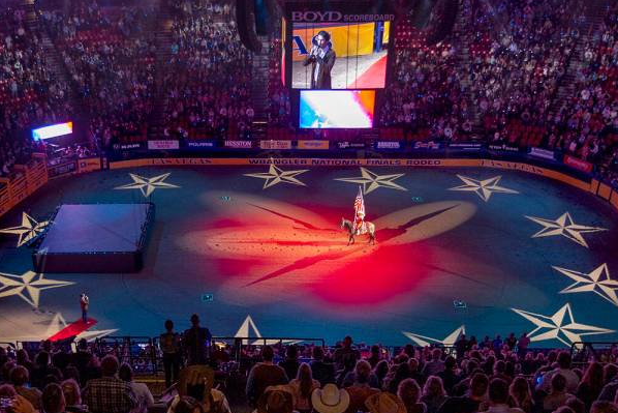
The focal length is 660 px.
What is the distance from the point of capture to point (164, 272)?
23.2 meters

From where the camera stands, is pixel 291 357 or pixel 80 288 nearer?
pixel 291 357

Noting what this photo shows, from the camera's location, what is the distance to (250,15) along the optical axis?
28.3 metres

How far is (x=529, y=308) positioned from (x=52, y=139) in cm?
2465

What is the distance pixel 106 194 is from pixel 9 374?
2169cm

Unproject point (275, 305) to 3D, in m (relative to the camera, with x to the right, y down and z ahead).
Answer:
(-1.08, 3.18, 21.21)

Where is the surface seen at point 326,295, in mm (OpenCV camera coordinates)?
(565, 2937, 21808)

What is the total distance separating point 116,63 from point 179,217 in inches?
636

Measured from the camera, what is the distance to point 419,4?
27.3 metres

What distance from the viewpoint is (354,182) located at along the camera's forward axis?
31917 millimetres

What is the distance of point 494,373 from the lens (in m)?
10.8

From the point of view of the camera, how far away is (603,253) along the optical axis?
24997 mm

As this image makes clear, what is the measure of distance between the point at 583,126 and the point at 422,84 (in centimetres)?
942

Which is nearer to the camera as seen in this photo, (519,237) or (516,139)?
(519,237)

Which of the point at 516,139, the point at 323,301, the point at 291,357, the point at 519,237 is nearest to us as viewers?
the point at 291,357

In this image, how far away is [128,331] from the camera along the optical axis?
1981 centimetres

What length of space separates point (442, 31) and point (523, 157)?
9116 millimetres

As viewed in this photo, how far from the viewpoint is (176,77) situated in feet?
129

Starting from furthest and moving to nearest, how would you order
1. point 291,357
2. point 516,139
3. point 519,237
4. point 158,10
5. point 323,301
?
point 158,10, point 516,139, point 519,237, point 323,301, point 291,357

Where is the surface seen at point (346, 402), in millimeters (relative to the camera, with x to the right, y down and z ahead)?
(392, 2027, 6837)

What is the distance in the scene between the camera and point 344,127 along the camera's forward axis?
33.7 metres

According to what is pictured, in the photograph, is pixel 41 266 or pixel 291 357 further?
pixel 41 266

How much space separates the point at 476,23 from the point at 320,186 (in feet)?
60.6
